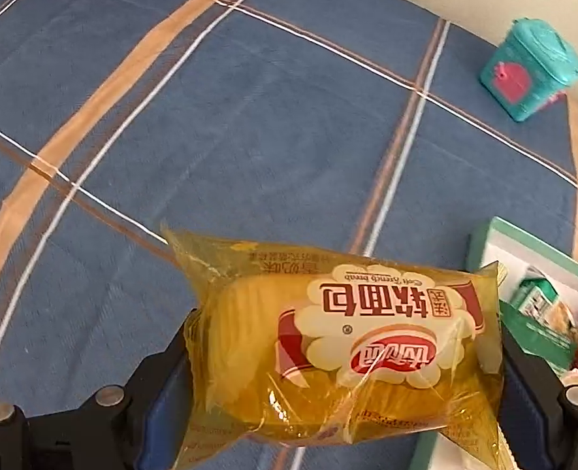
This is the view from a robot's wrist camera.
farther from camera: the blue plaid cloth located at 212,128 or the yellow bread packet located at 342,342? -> The blue plaid cloth.
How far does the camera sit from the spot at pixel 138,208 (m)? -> About 0.252 m.
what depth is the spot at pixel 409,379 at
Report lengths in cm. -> About 8.3 cm.
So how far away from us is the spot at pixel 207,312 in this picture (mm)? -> About 93 mm.
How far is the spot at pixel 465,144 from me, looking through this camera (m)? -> About 0.326 m.
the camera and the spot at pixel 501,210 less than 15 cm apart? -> No.
